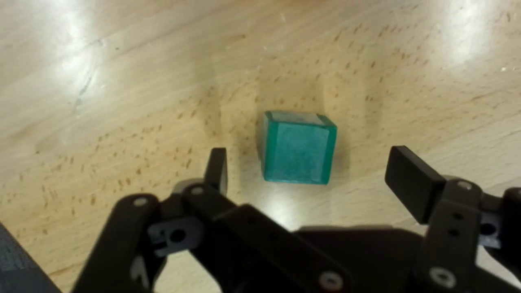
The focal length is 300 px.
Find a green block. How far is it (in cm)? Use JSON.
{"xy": [299, 137], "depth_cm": 14.5}
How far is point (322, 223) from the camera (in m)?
0.19
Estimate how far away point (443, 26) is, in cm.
15.6
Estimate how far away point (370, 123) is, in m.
0.17
